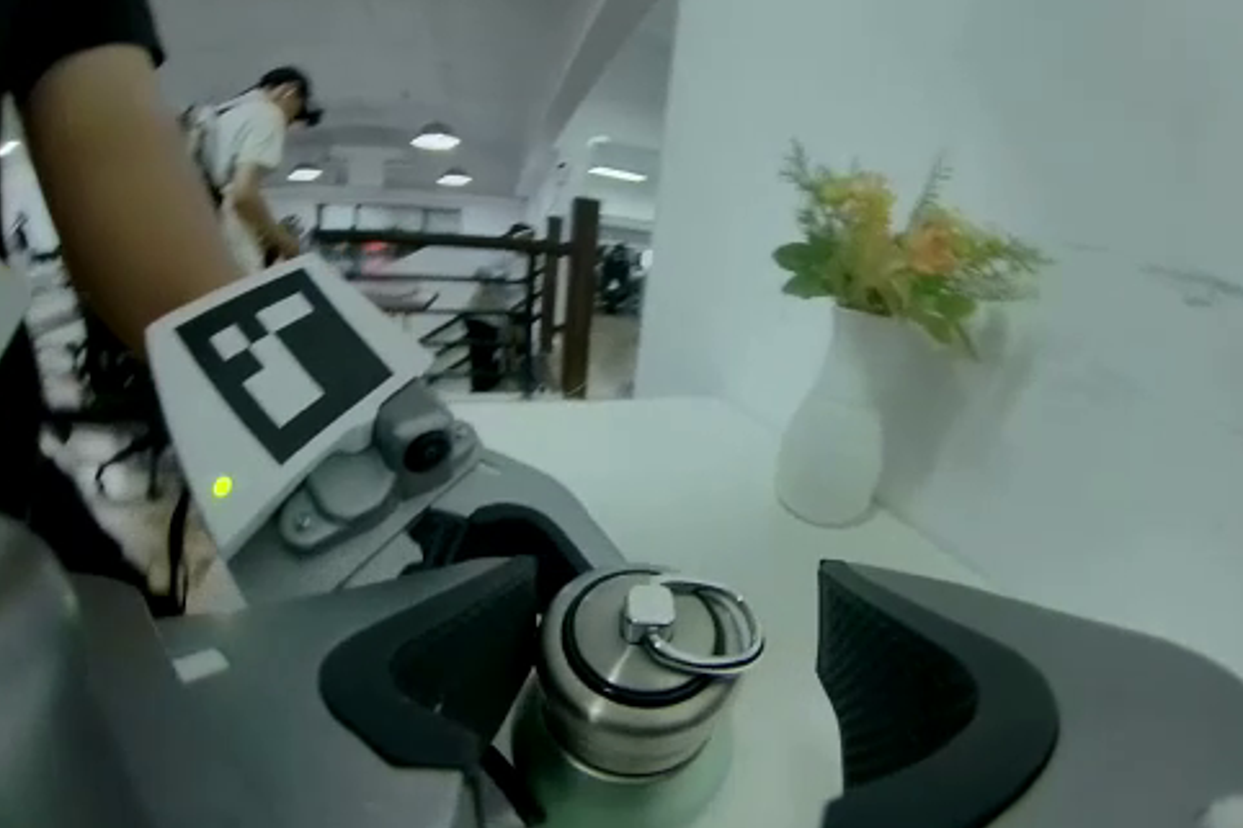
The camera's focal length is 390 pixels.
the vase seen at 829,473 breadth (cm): 8.0
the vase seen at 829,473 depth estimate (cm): 33.4
